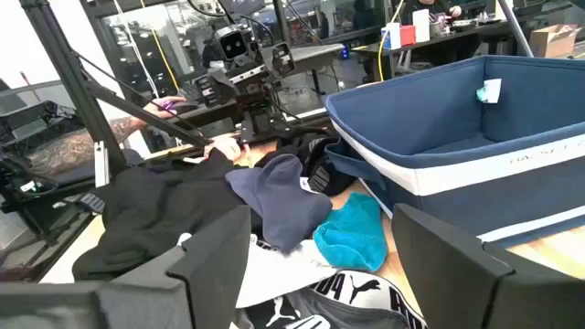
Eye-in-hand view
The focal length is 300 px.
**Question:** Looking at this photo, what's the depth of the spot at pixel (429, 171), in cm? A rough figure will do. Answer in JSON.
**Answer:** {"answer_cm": 21}

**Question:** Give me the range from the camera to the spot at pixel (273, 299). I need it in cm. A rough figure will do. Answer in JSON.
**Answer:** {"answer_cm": 27}

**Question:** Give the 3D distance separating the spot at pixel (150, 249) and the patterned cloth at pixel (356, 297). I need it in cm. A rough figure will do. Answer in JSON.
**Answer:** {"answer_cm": 25}

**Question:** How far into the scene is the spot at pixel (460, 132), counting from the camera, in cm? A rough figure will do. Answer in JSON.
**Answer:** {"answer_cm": 50}

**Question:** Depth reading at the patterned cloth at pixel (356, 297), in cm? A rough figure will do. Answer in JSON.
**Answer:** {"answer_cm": 25}

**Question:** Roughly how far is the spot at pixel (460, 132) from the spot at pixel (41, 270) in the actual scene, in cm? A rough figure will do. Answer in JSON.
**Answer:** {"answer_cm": 70}

